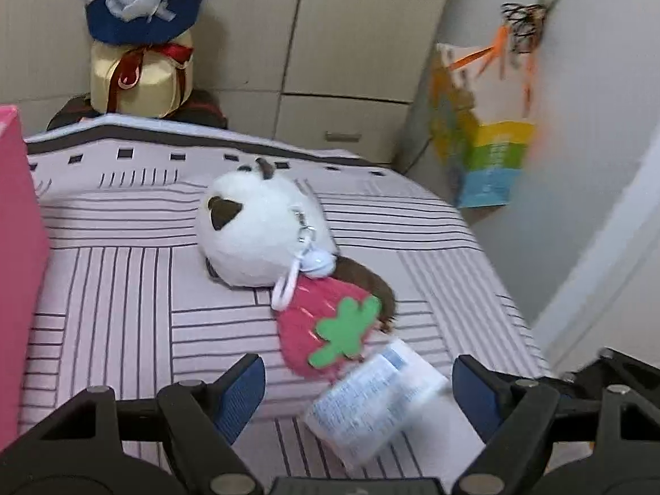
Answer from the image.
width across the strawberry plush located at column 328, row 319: 4.8 centimeters
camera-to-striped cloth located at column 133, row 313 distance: 23.7 centimeters
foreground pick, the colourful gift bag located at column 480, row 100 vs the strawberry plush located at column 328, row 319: the strawberry plush
